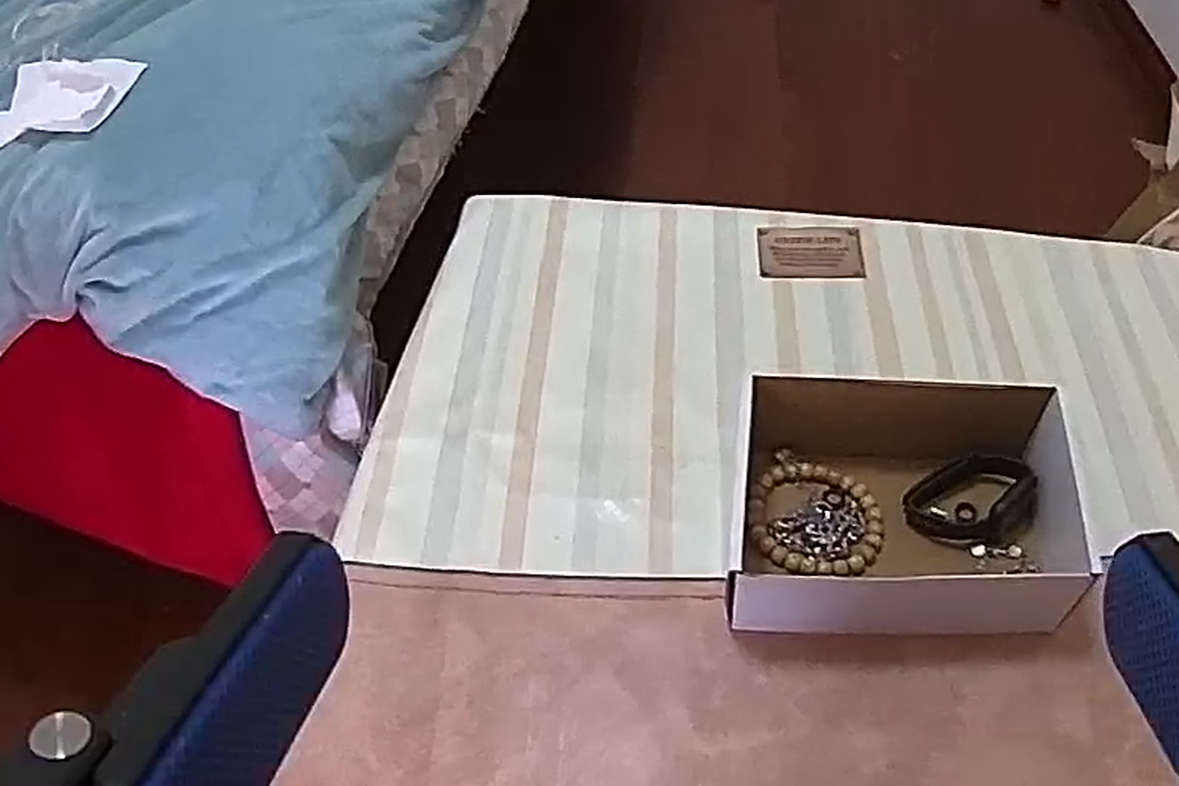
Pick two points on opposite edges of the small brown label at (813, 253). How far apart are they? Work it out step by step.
Actual size ≈ 7.5 cm
Edge pixels: (759, 253), (862, 253)
Apparent size = 862 - 759 = 103 px
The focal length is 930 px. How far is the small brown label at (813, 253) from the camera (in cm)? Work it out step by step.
Distance = focal length * actual size / apparent size = 930 * 7.5 / 103 = 67.7 cm
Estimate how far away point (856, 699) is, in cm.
43.4
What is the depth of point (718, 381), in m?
0.582
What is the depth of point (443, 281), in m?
0.639
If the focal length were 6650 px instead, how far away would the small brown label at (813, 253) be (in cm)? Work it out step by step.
Distance = focal length * actual size / apparent size = 6650 * 7.5 / 103 = 484.2 cm
